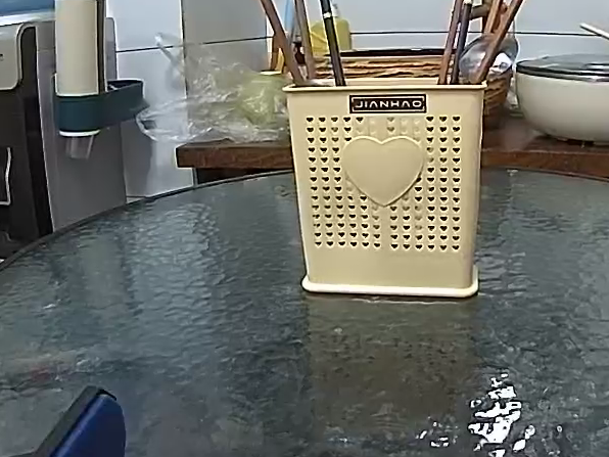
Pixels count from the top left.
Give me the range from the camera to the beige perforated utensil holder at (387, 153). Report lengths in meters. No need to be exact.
0.44m
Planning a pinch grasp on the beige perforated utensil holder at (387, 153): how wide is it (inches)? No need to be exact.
5in
